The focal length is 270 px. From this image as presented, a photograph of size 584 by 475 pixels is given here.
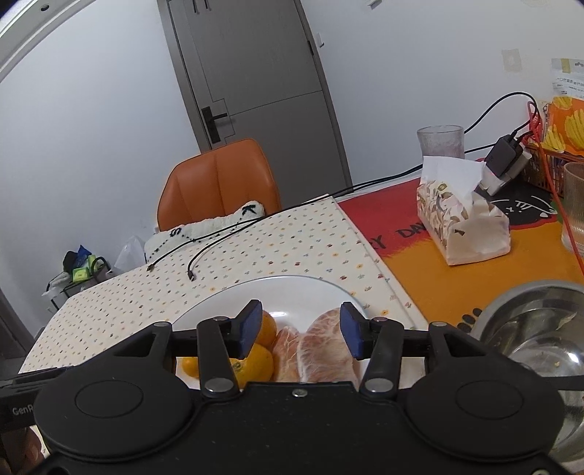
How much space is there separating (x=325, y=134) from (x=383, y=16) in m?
0.987

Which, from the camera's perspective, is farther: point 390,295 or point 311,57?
point 311,57

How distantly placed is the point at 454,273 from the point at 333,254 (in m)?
0.162

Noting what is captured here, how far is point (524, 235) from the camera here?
0.269 meters

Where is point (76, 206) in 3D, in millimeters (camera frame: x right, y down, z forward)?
(-1604, -250, 1454)

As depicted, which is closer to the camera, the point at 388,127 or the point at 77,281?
the point at 388,127

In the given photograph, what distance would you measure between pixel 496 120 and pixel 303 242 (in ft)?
1.940

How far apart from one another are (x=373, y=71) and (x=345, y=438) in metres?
1.252

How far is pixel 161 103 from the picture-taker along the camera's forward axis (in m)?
1.379

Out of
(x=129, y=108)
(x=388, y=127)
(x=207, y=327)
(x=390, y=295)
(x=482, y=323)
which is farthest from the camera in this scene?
(x=129, y=108)

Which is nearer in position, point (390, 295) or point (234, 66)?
point (390, 295)

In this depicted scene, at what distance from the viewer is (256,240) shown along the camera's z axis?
0.477m

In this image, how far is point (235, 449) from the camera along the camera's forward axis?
37 millimetres

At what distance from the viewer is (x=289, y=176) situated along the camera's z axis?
1747 mm

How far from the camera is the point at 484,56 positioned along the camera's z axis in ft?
1.438

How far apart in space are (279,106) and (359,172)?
0.651 meters

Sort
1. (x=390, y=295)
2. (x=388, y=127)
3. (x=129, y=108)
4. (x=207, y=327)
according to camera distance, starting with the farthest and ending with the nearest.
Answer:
1. (x=129, y=108)
2. (x=388, y=127)
3. (x=390, y=295)
4. (x=207, y=327)

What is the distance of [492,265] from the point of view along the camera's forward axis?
0.249 meters

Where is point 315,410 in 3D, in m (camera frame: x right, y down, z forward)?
(0.003, 0.036, 0.049)

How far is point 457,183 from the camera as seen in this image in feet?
0.910

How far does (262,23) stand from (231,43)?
0.244m

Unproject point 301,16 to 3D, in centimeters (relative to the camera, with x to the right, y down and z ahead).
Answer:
(0.8, -144.4, 131.7)

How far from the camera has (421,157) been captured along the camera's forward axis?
94.0 cm
